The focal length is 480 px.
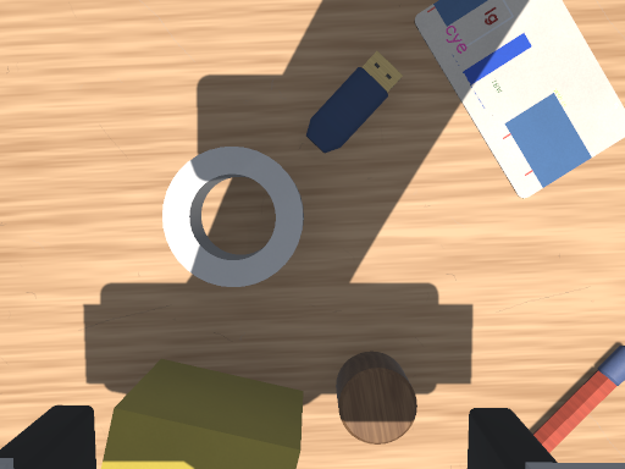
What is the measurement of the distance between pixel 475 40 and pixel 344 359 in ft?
0.458

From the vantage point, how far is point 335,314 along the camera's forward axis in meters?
0.199

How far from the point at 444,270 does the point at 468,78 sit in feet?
0.256

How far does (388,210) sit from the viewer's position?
7.71 inches

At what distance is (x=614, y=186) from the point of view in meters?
0.195

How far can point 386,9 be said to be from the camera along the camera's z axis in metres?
0.190

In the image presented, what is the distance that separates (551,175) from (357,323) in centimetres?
9.9

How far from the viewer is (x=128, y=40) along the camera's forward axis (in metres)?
0.191

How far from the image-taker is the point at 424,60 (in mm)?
192

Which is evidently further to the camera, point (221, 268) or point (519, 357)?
point (519, 357)

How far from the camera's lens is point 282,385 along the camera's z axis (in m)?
0.201

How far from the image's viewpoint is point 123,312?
0.198m

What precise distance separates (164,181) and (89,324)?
0.067 m

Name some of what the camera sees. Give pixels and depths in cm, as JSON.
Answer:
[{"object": "cylinder", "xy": [375, 398], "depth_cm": 17.8}, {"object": "card", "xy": [525, 84], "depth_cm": 19.2}, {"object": "block", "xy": [204, 423], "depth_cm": 15.6}, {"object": "plug", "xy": [353, 103], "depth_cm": 18.6}]

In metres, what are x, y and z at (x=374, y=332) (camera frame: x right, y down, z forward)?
(0.026, 0.041, 0.199)

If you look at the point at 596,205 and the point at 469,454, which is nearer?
the point at 469,454

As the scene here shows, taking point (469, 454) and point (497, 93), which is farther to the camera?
point (497, 93)

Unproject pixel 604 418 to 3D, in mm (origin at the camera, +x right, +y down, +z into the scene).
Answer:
(124, 78, 202)
